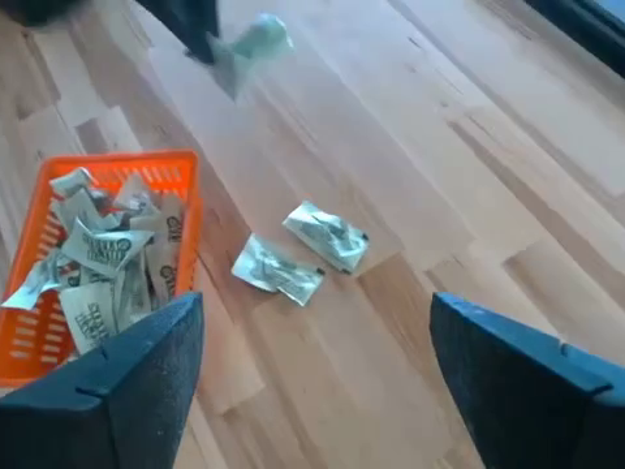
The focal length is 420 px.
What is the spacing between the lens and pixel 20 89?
0.389 meters

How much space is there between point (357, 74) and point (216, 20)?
0.449 ft

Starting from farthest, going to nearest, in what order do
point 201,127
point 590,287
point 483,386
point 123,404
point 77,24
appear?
point 77,24, point 201,127, point 590,287, point 483,386, point 123,404

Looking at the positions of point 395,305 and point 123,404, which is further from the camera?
point 395,305

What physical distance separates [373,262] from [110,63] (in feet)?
1.039

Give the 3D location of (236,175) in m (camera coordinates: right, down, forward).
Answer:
(-0.062, -0.048, 0.337)

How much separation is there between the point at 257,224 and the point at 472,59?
235mm

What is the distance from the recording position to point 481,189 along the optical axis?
0.322m

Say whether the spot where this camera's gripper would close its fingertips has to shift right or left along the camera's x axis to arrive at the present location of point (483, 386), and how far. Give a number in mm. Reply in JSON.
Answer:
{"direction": "right", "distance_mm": 31}

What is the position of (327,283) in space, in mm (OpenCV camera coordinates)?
(10, 34, 298)

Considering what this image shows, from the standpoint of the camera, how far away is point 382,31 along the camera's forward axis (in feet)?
1.281

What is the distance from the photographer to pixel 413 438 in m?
0.258

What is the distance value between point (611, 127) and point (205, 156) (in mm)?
318

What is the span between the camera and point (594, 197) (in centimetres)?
31.5

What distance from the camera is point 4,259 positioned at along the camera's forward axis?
0.317 meters

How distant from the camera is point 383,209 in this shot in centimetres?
31.9

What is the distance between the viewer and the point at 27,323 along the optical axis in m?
0.256

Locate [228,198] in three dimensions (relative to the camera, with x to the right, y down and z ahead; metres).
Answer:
(-0.067, -0.028, 0.329)

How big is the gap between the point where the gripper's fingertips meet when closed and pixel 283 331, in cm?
18.4

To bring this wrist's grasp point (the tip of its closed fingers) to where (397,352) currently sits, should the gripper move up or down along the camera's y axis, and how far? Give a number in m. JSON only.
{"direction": "down", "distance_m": 0.058}

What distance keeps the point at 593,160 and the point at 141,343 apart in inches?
14.00

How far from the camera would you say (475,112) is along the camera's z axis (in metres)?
0.349

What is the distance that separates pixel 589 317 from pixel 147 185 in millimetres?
311

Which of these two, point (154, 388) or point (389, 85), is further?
point (389, 85)

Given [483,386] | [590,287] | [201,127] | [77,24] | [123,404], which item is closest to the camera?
[123,404]

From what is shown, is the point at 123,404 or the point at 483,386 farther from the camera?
the point at 483,386

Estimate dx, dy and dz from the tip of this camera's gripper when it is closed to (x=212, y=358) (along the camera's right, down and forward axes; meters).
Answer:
(-0.070, 0.065, 0.171)
